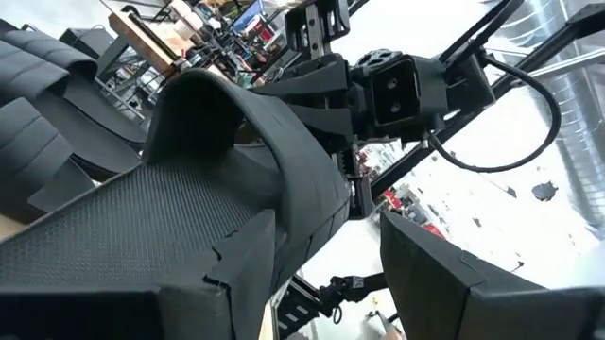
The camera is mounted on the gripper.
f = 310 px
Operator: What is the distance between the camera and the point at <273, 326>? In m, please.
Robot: The depth is 0.741 meters.
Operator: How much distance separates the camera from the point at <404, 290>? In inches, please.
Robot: Its depth is about 3.2 inches.
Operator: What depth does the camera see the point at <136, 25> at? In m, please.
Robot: 1.533 meters or so.
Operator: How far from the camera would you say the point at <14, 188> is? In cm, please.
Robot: That's 26.6 centimeters.
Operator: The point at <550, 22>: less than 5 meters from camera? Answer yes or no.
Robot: Yes
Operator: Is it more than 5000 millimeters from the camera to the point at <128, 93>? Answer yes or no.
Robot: No
